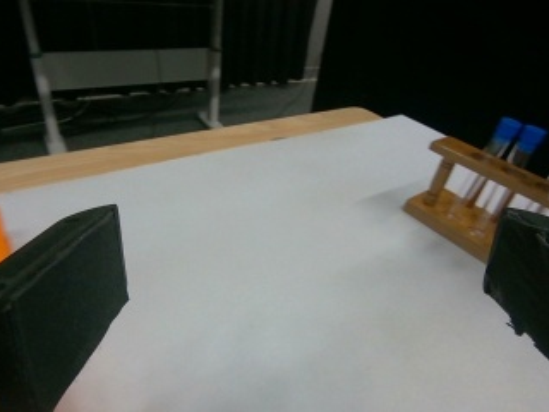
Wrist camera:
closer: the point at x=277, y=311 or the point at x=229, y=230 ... The point at x=277, y=311
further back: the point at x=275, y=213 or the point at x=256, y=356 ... The point at x=275, y=213
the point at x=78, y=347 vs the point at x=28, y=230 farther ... The point at x=28, y=230
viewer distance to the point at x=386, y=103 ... 51.9 inches
